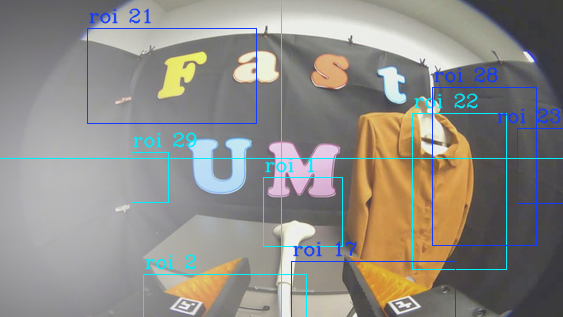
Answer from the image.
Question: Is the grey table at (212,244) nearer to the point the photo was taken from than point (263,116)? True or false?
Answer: True

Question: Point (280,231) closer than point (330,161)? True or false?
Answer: True

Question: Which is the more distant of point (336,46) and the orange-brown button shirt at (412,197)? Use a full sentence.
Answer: When point (336,46) and the orange-brown button shirt at (412,197) are compared by camera distance, the farther is point (336,46).

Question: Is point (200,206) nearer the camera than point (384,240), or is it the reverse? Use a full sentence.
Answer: Comparing how far point (200,206) and point (384,240) are from the camera, the nearer is point (384,240).

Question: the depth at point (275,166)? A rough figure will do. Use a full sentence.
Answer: Point (275,166) appears at a camera distance of 97 cm.

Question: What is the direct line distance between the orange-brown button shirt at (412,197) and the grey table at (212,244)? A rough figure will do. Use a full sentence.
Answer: The straight-line distance between the orange-brown button shirt at (412,197) and the grey table at (212,244) is 55 cm.

